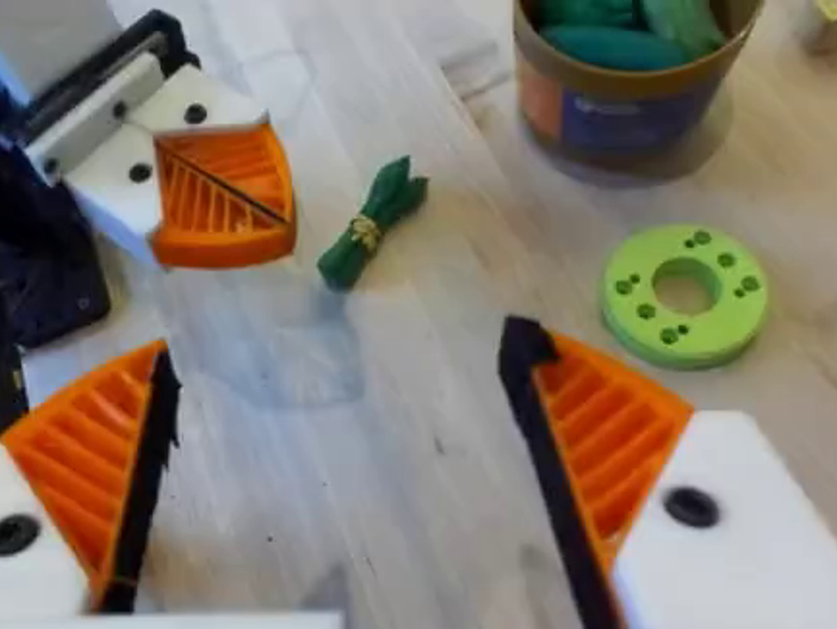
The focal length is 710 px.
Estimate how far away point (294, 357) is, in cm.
46.9
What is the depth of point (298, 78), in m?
0.593
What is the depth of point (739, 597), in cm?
10.6
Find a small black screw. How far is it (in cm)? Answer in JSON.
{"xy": [691, 504], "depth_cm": 12.2}
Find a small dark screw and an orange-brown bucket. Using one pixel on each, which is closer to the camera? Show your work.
Small dark screw: pixel (196, 113), depth ≈ 33.0 cm
Orange-brown bucket: pixel (600, 113), depth ≈ 41.9 cm
Compare the depths: 33.0 < 41.9
Closer: small dark screw
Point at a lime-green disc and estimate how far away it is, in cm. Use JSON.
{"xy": [681, 341], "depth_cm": 41.0}
